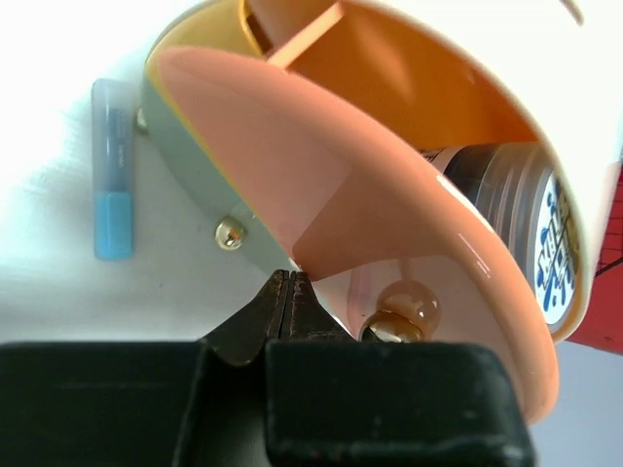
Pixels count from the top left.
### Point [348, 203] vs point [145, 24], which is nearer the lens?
Point [348, 203].

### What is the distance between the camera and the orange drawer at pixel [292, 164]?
About 0.109 metres.

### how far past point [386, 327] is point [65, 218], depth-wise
About 0.114 metres.

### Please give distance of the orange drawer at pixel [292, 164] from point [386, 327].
About 0.064 metres.

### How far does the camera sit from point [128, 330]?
About 0.277 metres.

